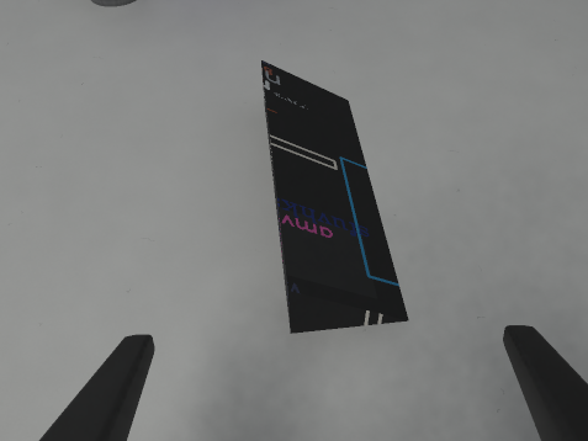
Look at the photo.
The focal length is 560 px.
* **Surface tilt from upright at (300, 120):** 58°
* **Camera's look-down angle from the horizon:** 48°
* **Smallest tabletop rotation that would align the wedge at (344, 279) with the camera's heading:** 4°
